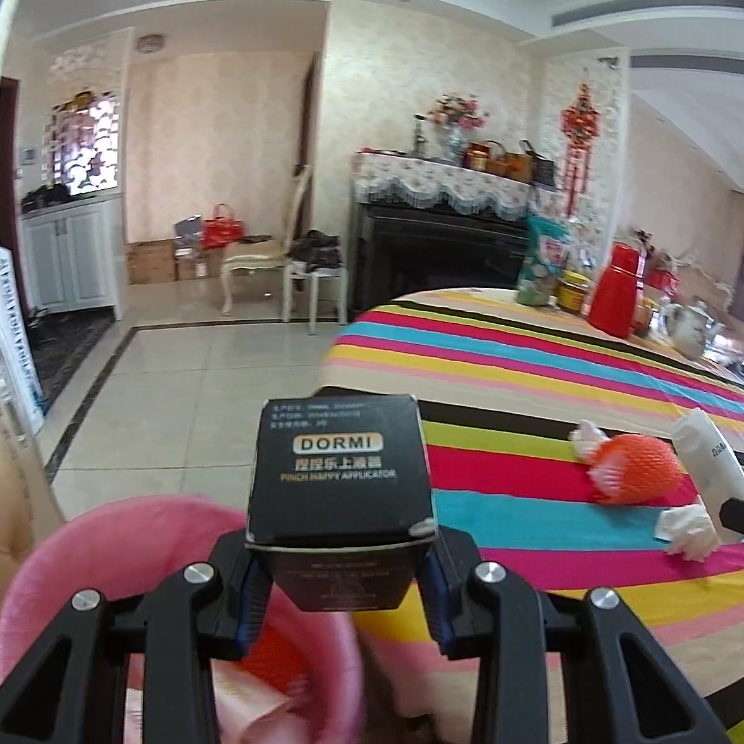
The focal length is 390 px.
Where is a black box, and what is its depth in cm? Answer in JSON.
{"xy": [341, 529], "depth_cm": 7.9}
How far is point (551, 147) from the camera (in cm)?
223.5
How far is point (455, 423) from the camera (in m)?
0.440
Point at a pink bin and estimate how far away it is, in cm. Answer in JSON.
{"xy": [120, 548], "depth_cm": 25.4}
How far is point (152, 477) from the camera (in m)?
1.335
